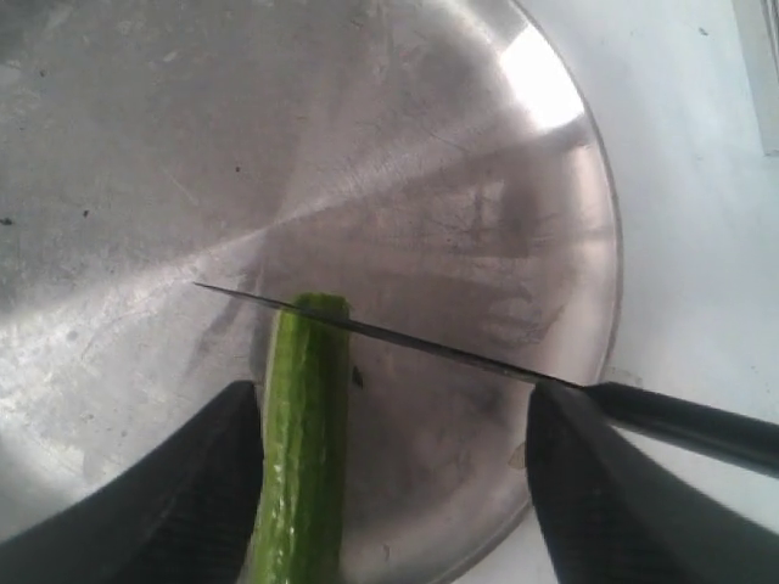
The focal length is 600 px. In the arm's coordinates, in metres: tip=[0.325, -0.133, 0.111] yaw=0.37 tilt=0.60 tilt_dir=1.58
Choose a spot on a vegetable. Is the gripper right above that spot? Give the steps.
Vegetable: at (302, 451)
Where the gripper would land: (343, 411)
Error right in the picture ≈ -0.013 m
Error up in the picture ≈ -0.010 m
Picture right, in the arm's axes = (cos(yaw), sin(yaw)) = (cos(0.37), sin(0.37)) = (0.932, 0.362)
Picture up, in the arm's axes = (-sin(yaw), cos(yaw)) = (-0.362, 0.932)
Move = error right * picture right + error up * picture up = -0.013 * (0.932, 0.362) + (-0.010) * (-0.362, 0.932) = (-0.008, -0.014) m
Goal = tip + move = (0.325, -0.133) + (-0.008, -0.014) = (0.317, -0.147) m
Distance to move = sqrt((-0.008)^2 + (-0.014)^2) = 0.016 m
Lined up (within 0.02 m)? 0.016 < 0.02, so yes
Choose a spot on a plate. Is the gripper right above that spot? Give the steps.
Plate: at (402, 159)
Where the gripper would land: (343, 411)
Error right in the picture ≈ 0.022 m
Error up in the picture ≈ 0.088 m
Picture right, in the arm's axes = (cos(yaw), sin(yaw)) = (cos(0.37), sin(0.37)) = (0.932, 0.362)
Picture up, in the arm's axes = (-sin(yaw), cos(yaw)) = (-0.362, 0.932)
Move = error right * picture right + error up * picture up = 0.022 * (0.932, 0.362) + 0.088 * (-0.362, 0.932) = (-0.011, 0.090) m
Goal = tip + move = (0.325, -0.133) + (-0.011, 0.090) = (0.314, -0.043) m
Distance to move = sqrt((-0.011)^2 + 0.090^2) = 0.091 m
Lined up (within 0.02 m)? 0.091 >= 0.02, so no
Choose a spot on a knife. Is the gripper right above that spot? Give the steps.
Knife: at (426, 347)
Where the gripper would land: (343, 411)
Error right in the picture ≈ 0.032 m
Error up in the picture ≈ 0.021 m
Picture right, in the arm's axes = (cos(yaw), sin(yaw)) = (cos(0.37), sin(0.37)) = (0.932, 0.362)
Picture up, in the arm's axes = (-sin(yaw), cos(yaw)) = (-0.362, 0.932)
Move = error right * picture right + error up * picture up = 0.032 * (0.932, 0.362) + 0.021 * (-0.362, 0.932) = (0.022, 0.031) m
Goal = tip + move = (0.325, -0.133) + (0.022, 0.031) = (0.347, -0.102) m
Distance to move = sqrt(0.022^2 + 0.031^2) = 0.038 m
Lined up (within 0.02 m)? 0.038 >= 0.02, so no
